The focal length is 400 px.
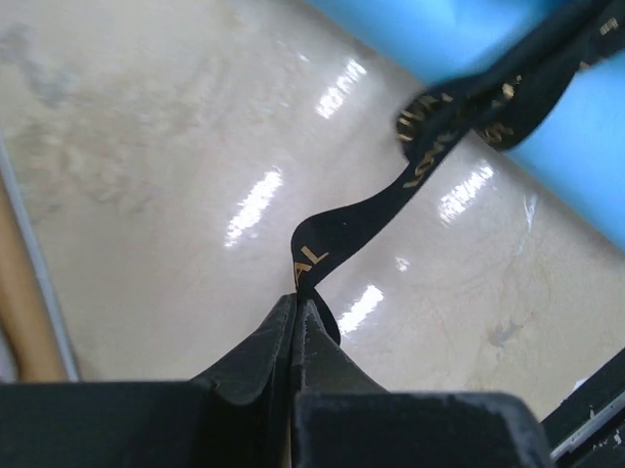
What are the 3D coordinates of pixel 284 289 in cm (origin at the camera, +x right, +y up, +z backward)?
(-2.0, -4.0, -28.5)

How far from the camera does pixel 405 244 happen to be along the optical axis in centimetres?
26.9

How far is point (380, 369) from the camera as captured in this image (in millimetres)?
291

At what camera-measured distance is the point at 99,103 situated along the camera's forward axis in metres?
0.270

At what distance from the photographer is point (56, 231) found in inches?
11.56

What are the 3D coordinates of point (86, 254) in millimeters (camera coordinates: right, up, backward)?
(-167, -16, -295)

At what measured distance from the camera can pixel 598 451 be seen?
11.33 inches

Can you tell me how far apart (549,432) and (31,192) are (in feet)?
1.381

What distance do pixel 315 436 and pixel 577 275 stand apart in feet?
0.958

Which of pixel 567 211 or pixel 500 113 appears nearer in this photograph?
pixel 500 113

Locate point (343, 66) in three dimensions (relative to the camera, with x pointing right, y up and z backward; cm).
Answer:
(1.9, 10.4, -24.9)

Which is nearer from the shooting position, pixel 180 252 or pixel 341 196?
pixel 341 196

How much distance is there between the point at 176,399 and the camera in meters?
0.033

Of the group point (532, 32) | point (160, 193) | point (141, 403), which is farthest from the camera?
point (160, 193)

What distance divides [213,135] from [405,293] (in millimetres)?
169

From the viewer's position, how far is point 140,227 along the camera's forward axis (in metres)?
0.286

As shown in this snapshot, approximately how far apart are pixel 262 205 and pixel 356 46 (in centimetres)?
11.8

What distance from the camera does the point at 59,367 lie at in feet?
1.002

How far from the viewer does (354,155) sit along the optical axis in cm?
26.0

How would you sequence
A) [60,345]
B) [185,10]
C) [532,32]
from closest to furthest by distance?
[532,32] → [185,10] → [60,345]

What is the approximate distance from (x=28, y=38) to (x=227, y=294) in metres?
0.216

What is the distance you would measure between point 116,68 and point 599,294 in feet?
1.171

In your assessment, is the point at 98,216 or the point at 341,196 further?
the point at 98,216
